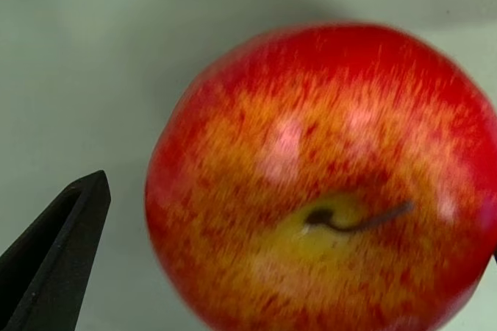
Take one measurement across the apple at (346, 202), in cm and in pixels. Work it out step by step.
Physical size ≈ 6.7 cm
Edge pixels: (173, 112), (482, 272)
Apparent size = sqrt((482 - 173)^2 + (272 - 112)^2) = 348 px
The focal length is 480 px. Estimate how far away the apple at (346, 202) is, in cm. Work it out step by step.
Depth = focal length * physical size / apparent size = 480 * 6.7 / 348 = 9.2 cm
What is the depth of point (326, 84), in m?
0.08
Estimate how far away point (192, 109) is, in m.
0.09
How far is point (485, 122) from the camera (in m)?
0.09
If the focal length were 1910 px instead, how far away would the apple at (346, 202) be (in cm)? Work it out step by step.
Depth = focal length * physical size / apparent size = 1910 * 6.7 / 348 = 36.8 cm
